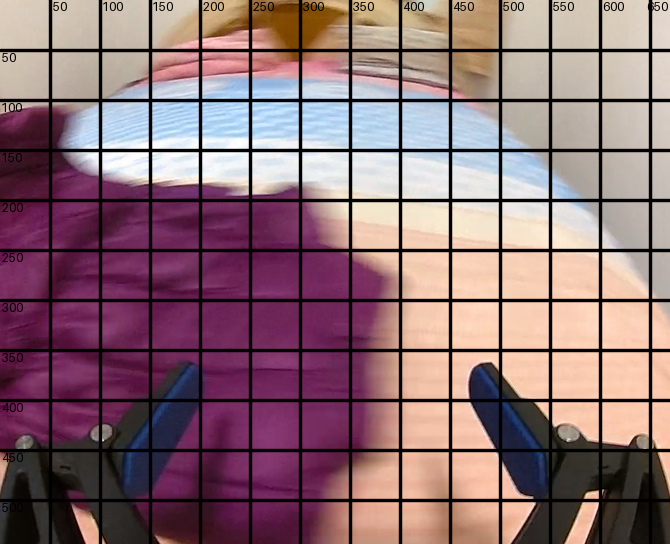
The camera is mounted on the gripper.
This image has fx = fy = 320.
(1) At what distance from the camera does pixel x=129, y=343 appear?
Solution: 18.4 cm.
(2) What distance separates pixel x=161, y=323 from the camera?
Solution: 20.4 cm.
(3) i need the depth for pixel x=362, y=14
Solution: 125.8 cm.
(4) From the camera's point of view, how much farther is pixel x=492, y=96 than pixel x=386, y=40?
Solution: 23.2 cm.
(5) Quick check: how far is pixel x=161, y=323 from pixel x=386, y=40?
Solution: 158.0 cm.
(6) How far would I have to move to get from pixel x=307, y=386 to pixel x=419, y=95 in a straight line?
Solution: 114.0 cm.
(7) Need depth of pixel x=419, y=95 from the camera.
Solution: 101.6 cm.
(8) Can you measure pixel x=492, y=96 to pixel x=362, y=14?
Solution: 84.1 cm.
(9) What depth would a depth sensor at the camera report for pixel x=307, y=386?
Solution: 18.6 cm.
